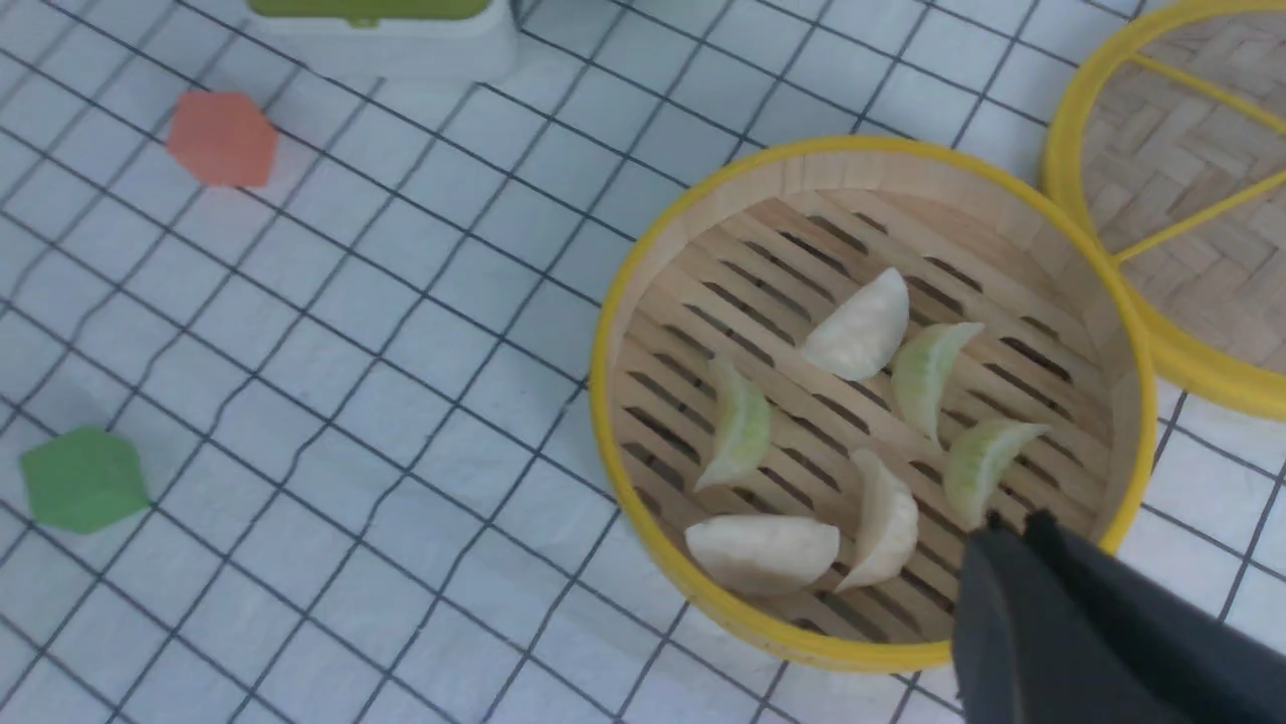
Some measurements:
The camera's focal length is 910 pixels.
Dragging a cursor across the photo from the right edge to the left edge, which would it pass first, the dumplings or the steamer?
the dumplings
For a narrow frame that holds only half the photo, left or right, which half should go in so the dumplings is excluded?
left
